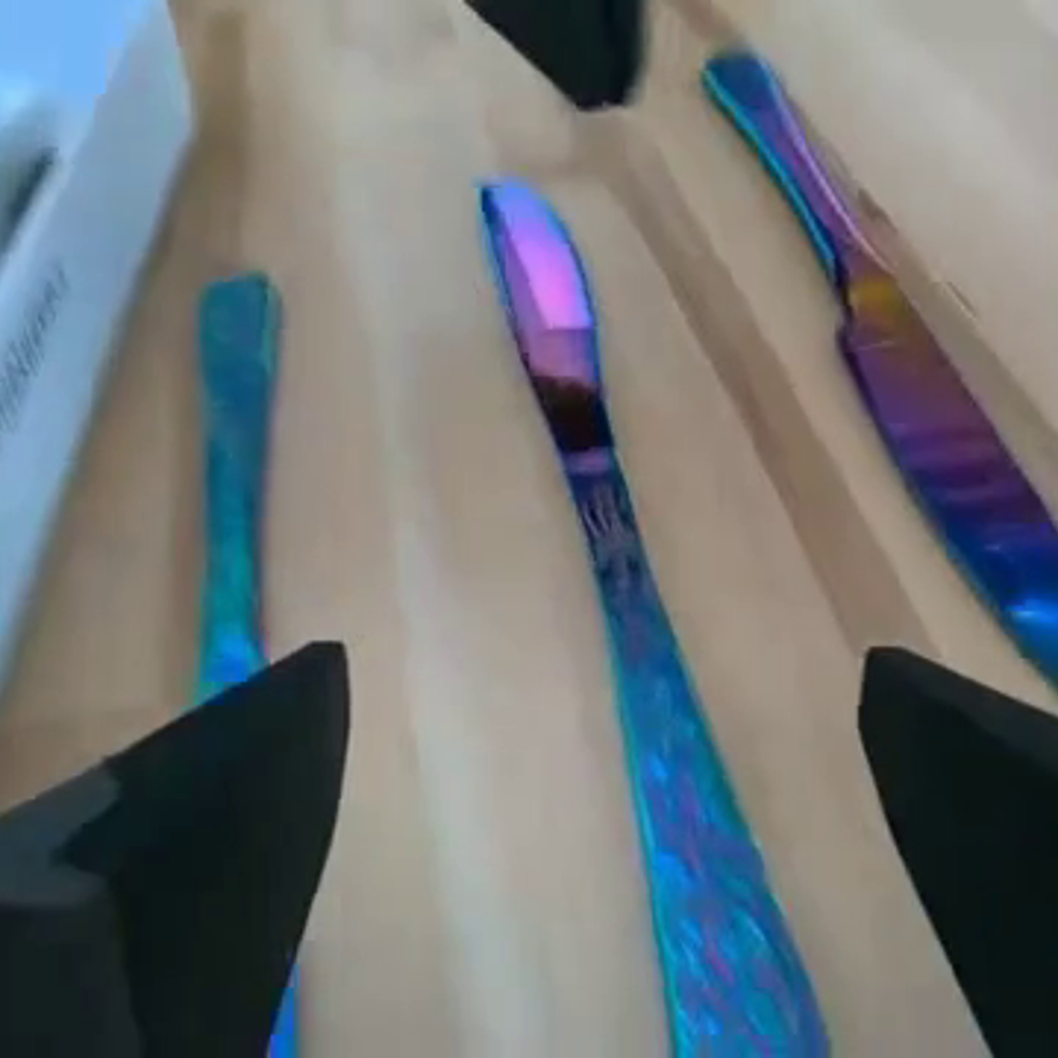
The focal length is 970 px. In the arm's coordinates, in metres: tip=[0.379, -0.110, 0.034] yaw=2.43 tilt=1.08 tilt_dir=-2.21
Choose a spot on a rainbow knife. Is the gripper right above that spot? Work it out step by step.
Rainbow knife: pixel (239, 324)
Where the gripper would land: (643, 860)
Offset right in the image ≈ -0.090 m
Offset up in the image ≈ 0.139 m
Image right, in the arm's axes = (cos(yaw), sin(yaw)) = (cos(2.43), sin(2.43)) = (-0.757, 0.653)
Image up, in the arm's axes = (-sin(yaw), cos(yaw)) = (-0.653, -0.757)
Move = offset right × image right + offset up × image up = -0.090 × (-0.757, 0.653) + 0.139 × (-0.653, -0.757) = (-0.023, -0.164) m
New position = tip + move = (0.379, -0.110) + (-0.023, -0.164) = (0.356, -0.274) m
Distance to move = √((-0.023)² + (-0.164)²) = 0.166 m
Lined up (within 0.02 m)? 0.166 ≥ 0.02, so no
